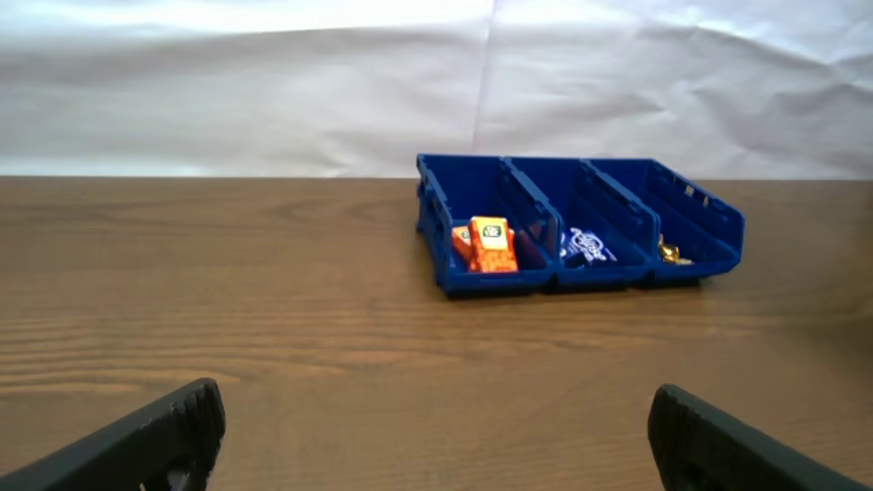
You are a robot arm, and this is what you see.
What forward advance puts the fingertips level with the orange box near column 493, row 236, in inches?
~12.0 inches
Estimate how much forward motion is left before the fingertips draw level with the blue tray near column 622, row 198. Report lengths in inches.
~14.1 inches
Is the orange box near column 493, row 236 right of the gripper or left of it?
right
